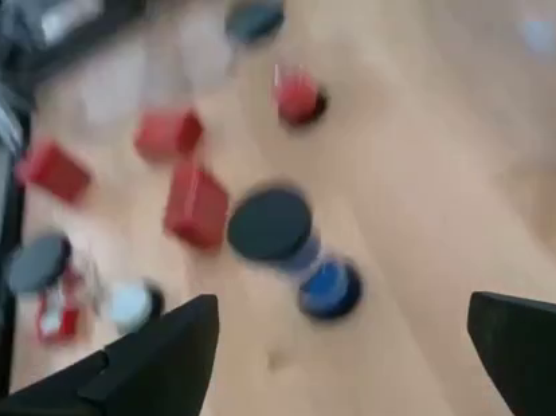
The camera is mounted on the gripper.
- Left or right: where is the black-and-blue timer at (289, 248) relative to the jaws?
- Left
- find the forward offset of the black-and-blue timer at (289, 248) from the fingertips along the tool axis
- 0.095 meters
